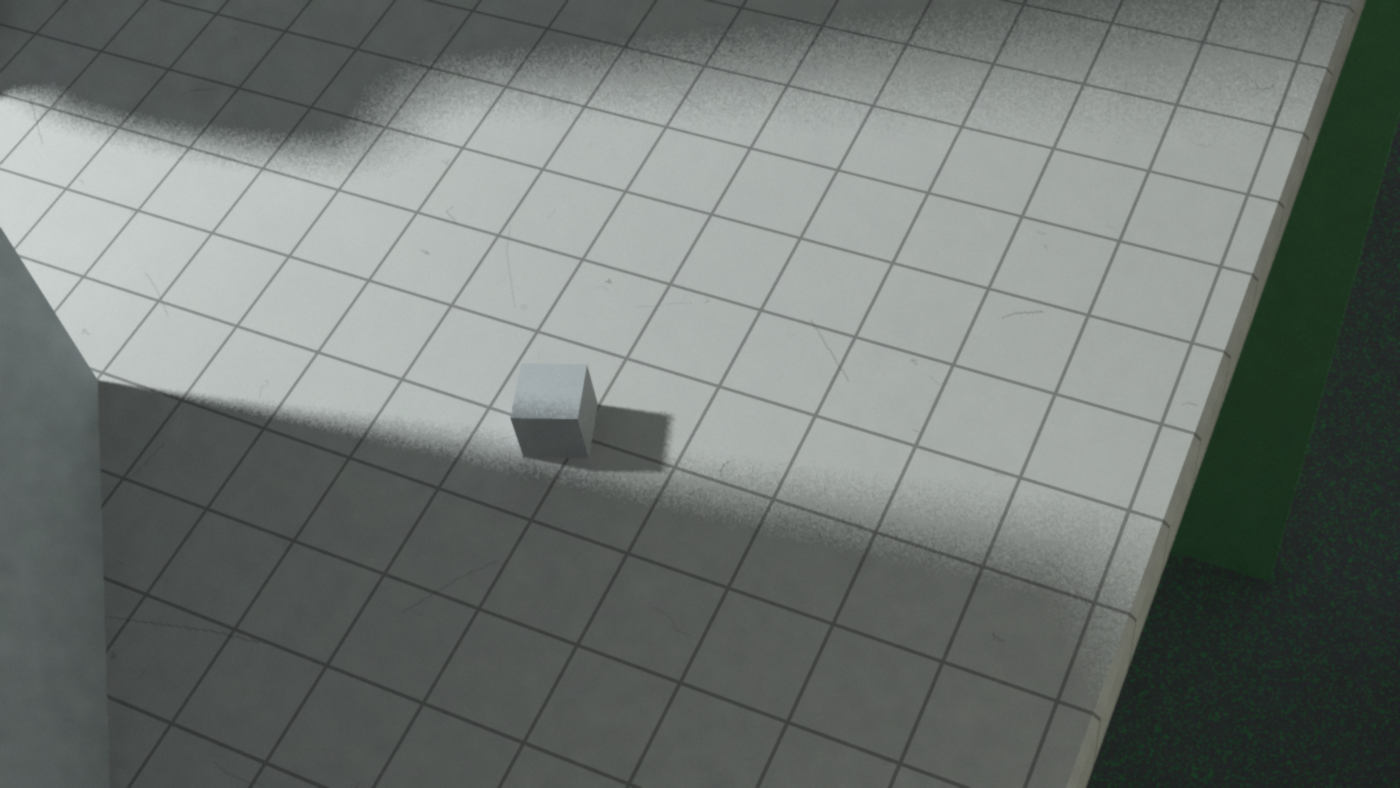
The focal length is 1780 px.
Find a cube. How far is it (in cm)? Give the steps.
Location: (554, 410)
Edge pixels: (553, 457), (554, 364)
Apparent size = sqrt((554 - 553)**2 + (457 - 364)**2) = 93 px
True size ~ 2.6 cm
Distance = focal length * true size / apparent size = 1780 * 2.6 / 93 = 49.8 cm
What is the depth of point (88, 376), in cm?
52.4
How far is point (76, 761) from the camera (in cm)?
43.1
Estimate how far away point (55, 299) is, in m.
0.55
